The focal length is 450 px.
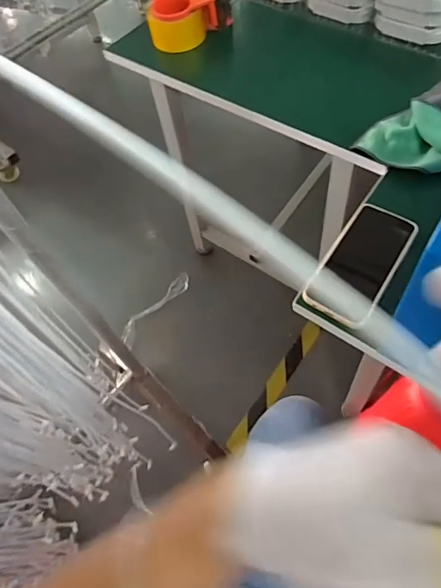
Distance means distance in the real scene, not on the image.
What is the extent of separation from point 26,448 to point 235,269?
82.1 cm

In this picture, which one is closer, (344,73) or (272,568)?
(272,568)

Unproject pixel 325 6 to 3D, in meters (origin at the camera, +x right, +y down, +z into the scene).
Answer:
(0.203, -0.559, 0.791)

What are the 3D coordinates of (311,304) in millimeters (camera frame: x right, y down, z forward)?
(110, 9, 533)

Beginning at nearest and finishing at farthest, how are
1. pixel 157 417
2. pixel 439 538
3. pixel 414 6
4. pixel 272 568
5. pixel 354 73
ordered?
pixel 439 538 → pixel 272 568 → pixel 414 6 → pixel 354 73 → pixel 157 417

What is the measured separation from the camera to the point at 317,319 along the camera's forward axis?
1.751 ft

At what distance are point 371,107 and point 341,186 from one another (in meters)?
0.167

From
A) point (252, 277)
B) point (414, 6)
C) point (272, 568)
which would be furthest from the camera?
point (252, 277)

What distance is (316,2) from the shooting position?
0.803 metres

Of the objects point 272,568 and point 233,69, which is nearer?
point 272,568

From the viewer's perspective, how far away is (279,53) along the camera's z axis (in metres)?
0.829

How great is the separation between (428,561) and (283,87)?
844 mm

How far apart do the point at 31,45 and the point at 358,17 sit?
4.506 feet

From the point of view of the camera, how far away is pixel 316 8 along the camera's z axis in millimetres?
805

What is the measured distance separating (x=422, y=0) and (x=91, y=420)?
0.927 meters

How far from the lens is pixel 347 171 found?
779 millimetres

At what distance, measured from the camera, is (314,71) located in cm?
82.0

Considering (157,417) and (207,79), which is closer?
(207,79)

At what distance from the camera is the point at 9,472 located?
27.80 inches

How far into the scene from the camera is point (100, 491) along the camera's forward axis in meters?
0.942

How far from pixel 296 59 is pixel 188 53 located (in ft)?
0.706

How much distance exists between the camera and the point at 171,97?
0.927 meters

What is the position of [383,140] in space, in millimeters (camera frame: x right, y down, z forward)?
(245, -230, 633)
